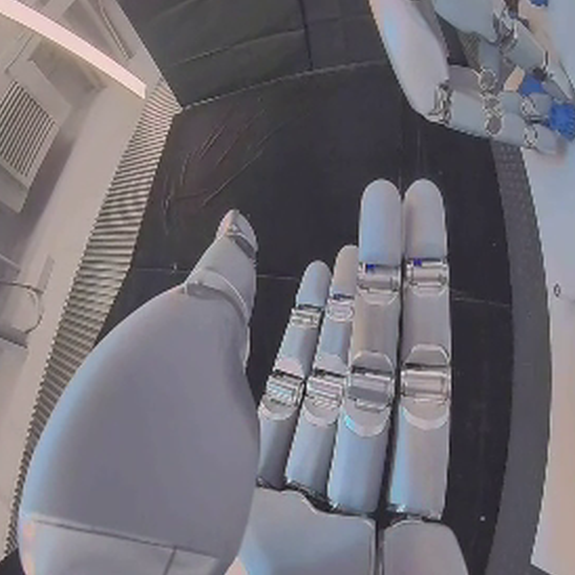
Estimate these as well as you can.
depth of the surface at <198, 118>
Answer in centimeters.

Depth: 127.0 cm.

Next: the surface at <11, 147> or the surface at <343, 78>, which is closer to the camera?

Closer: the surface at <343, 78>

What's the 3D distance the surface at <76, 303> to the surface at <238, 118>, in centimeters?

Just about 105.8 cm.

For this image, determine the depth of the surface at <217, 129>. Answer in centimeters.

117.9 cm or so.

Find the depth of the surface at <238, 118>. Answer in centimeters.

Somewhere near 115.2 cm.

From the camera's point of view, is the surface at <284, 263> or the surface at <76, 303> farther away?

That would be the surface at <76, 303>.

